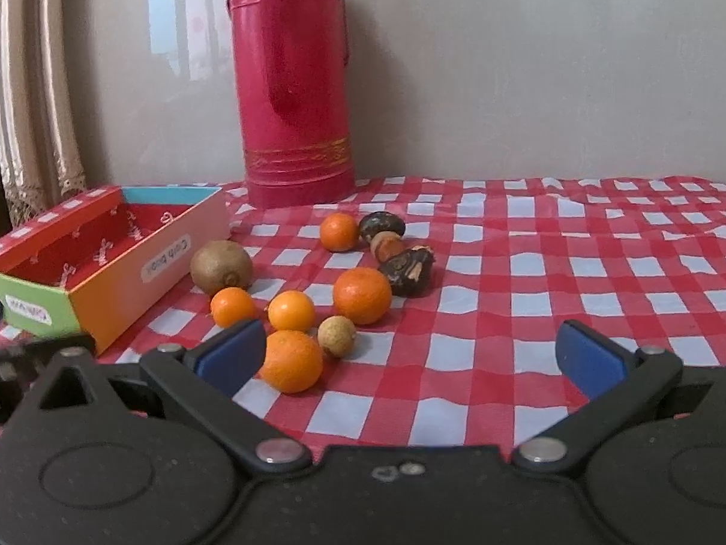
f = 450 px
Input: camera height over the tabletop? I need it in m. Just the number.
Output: 0.191
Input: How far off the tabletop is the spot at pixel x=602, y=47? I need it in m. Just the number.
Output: 0.191
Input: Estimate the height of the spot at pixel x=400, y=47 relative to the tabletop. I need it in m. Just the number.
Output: 0.190
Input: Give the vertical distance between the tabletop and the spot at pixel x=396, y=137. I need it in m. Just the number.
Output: 0.054
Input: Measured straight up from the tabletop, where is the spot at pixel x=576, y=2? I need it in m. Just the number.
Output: 0.257
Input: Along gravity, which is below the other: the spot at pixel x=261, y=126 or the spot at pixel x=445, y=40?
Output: spot at pixel x=261, y=126
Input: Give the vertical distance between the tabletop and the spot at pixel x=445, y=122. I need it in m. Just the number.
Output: 0.076
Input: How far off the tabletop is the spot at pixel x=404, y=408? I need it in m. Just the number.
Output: 0.000
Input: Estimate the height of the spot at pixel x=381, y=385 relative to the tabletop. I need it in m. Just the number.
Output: 0.000
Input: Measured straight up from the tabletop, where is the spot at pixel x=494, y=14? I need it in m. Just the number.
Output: 0.236
